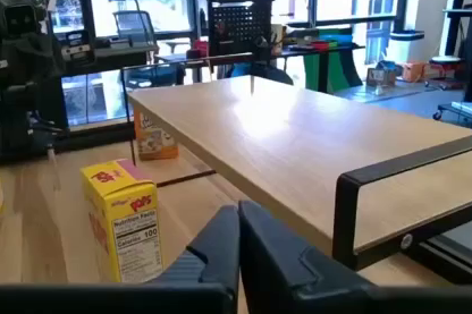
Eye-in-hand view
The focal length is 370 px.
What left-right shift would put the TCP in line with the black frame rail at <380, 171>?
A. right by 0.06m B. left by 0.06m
A
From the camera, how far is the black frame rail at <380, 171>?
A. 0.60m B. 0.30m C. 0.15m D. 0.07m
C
